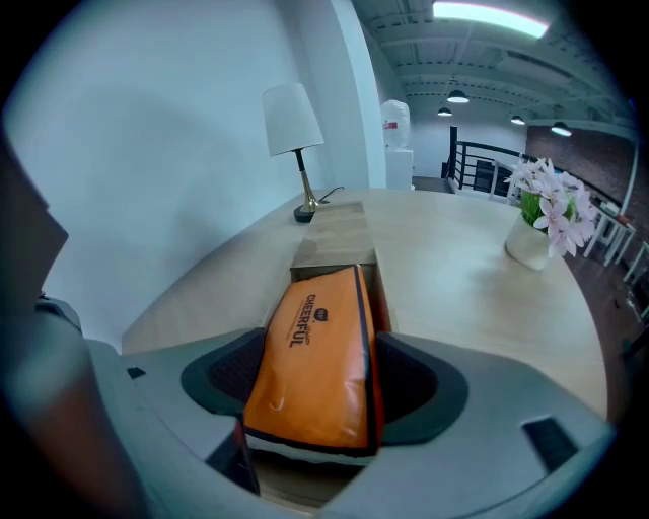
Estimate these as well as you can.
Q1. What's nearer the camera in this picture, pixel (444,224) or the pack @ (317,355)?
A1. Between pixel (444,224) and the pack @ (317,355), the one that comes first in depth is the pack @ (317,355).

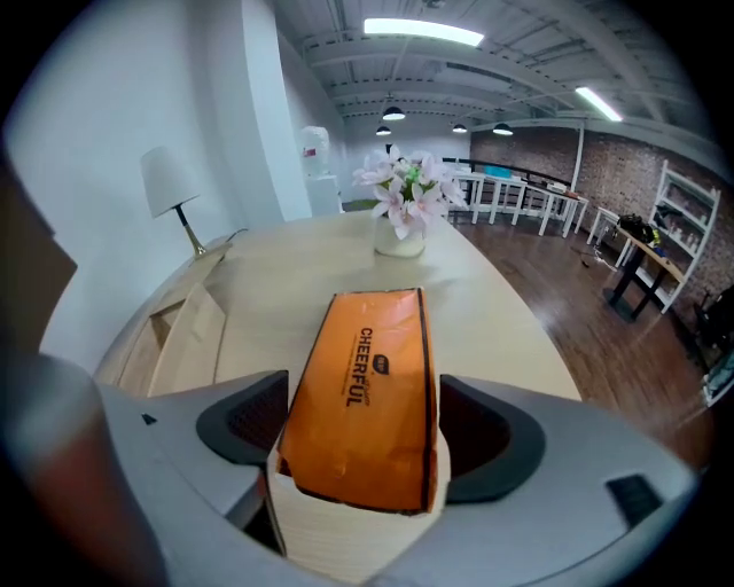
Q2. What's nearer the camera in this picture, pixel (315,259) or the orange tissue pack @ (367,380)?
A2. Between pixel (315,259) and the orange tissue pack @ (367,380), the one that comes first in depth is the orange tissue pack @ (367,380).

